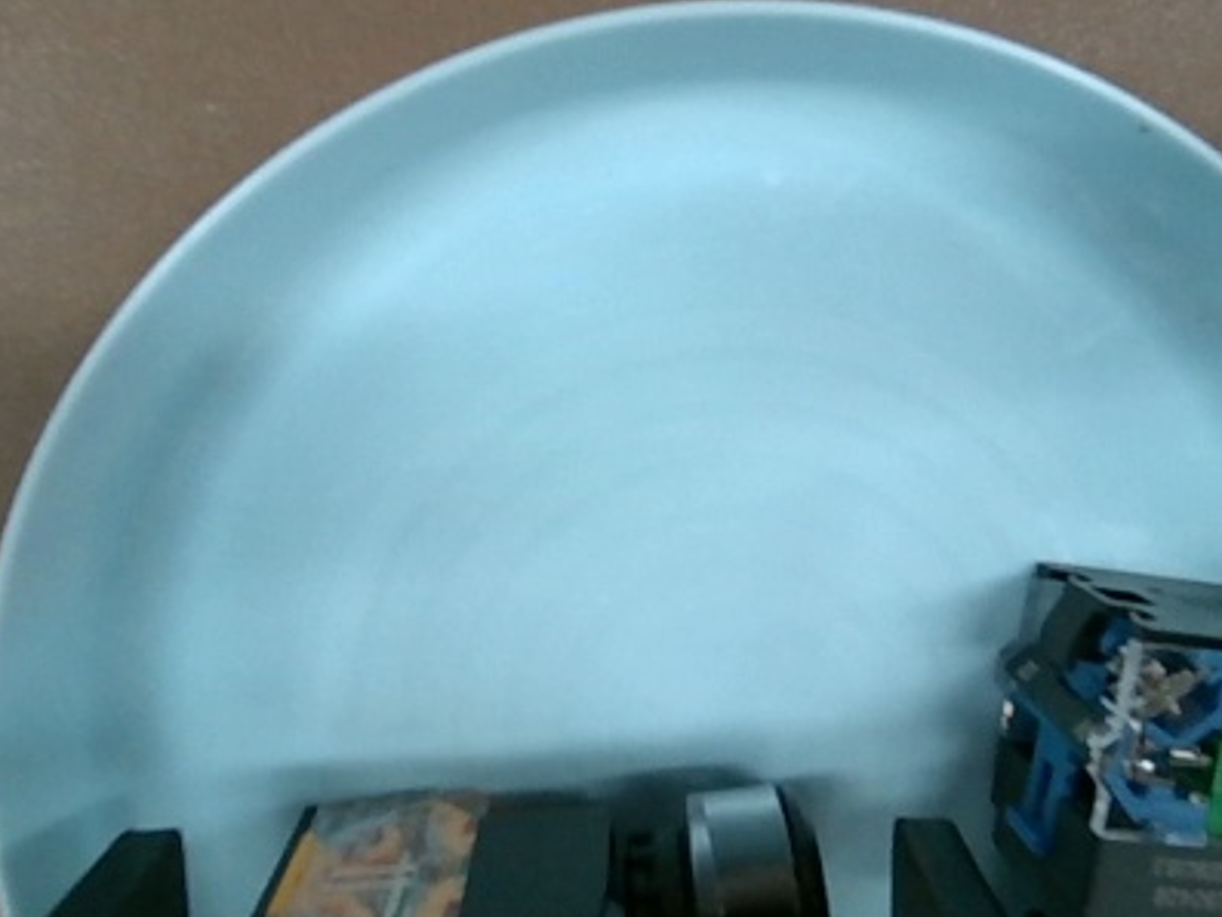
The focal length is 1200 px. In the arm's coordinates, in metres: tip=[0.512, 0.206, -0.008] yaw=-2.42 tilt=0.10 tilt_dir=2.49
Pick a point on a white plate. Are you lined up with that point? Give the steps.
White plate: pixel (635, 401)
Going straight down, the gripper lands at: (547, 848)
Error right in the picture ≈ 0.014 m
Error up in the picture ≈ 0.062 m
Picture right, in the arm's axes = (cos(yaw), sin(yaw)) = (cos(-2.42), sin(-2.42)) = (-0.751, -0.661)
Picture up, in the arm's axes = (-sin(yaw), cos(yaw)) = (0.661, -0.751)
Move = error right × picture right + error up × picture up = 0.014 × (-0.751, -0.661) + 0.062 × (0.661, -0.751) = (0.030, -0.056) m
New position = tip + move = (0.512, 0.206) + (0.030, -0.056) = (0.542, 0.150) m
Distance to move = √(0.030² + (-0.056)²) = 0.064 m
Lined up (within 0.02 m)? 0.064 ≥ 0.02, so no
